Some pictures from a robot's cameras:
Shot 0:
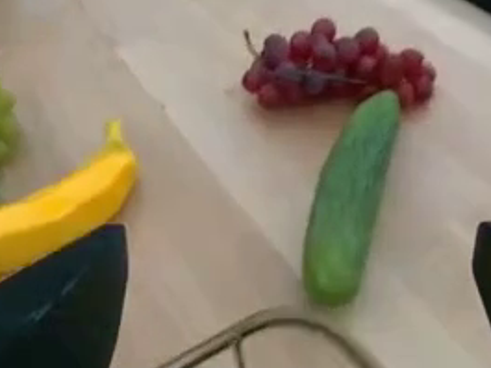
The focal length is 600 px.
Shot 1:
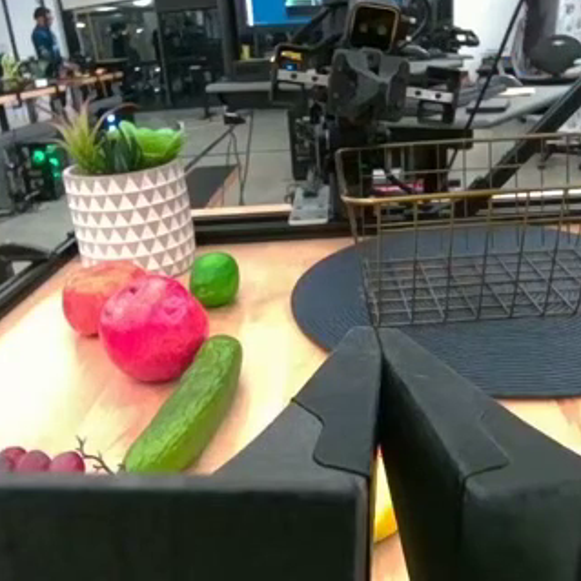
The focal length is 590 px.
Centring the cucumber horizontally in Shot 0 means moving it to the left.
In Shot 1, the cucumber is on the left.
